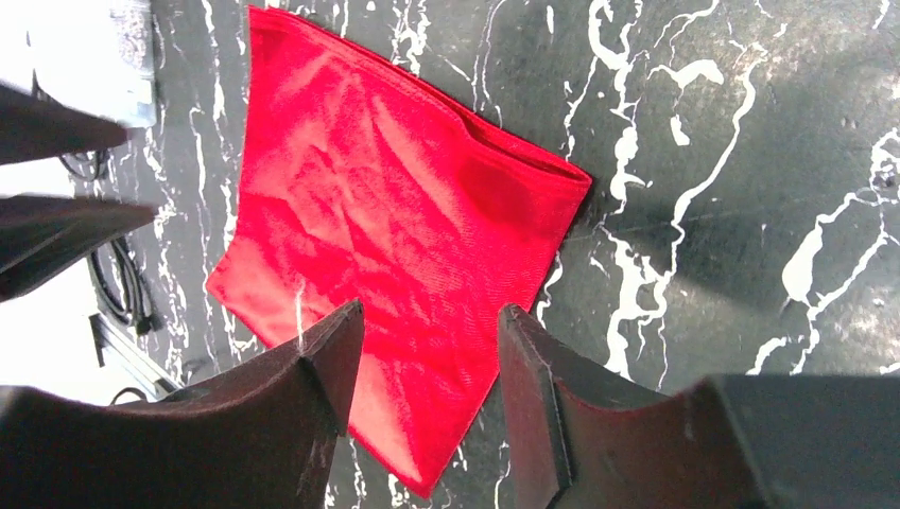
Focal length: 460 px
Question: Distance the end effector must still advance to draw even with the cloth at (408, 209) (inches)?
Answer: ~4.1 inches

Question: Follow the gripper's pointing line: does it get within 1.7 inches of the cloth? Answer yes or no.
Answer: no

